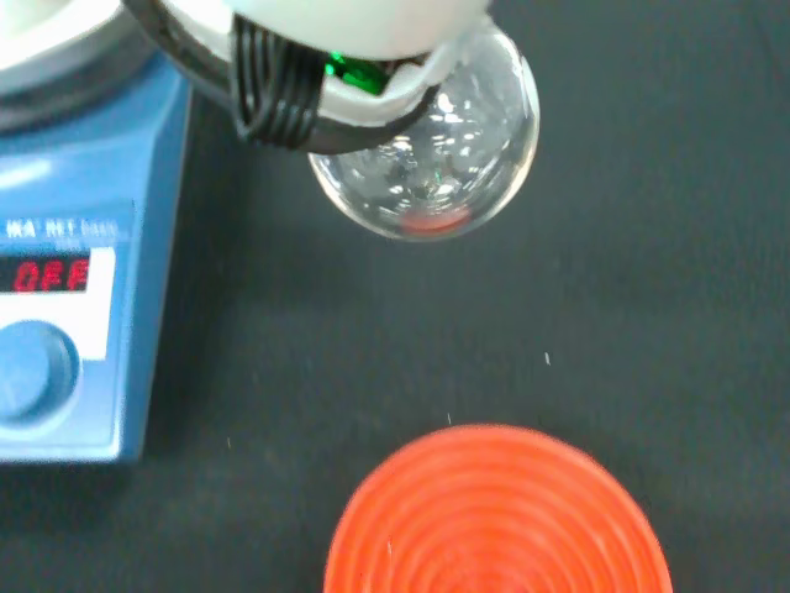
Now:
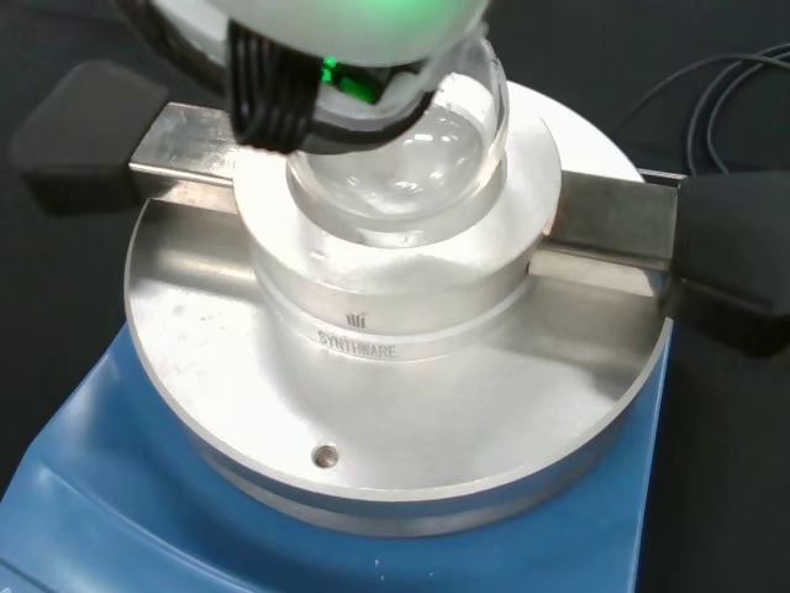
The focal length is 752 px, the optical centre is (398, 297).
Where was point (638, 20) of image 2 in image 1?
out of view
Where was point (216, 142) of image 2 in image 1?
out of view
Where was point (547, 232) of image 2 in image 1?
out of view
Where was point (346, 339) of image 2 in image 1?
out of view
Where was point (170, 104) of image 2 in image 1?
out of view
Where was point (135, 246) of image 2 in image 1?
out of view
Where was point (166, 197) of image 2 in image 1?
out of view
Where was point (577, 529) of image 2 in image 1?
[136, 102]
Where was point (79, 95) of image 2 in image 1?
out of view
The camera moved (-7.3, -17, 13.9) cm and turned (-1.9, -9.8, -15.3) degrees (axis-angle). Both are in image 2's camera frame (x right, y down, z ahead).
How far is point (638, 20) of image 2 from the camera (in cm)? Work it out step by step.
In image 1: out of view, so can't triangulate
Estimated depth: about 40.2 cm
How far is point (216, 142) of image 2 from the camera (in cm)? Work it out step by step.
In image 1: out of view, so can't triangulate
Estimated depth: about 19.3 cm
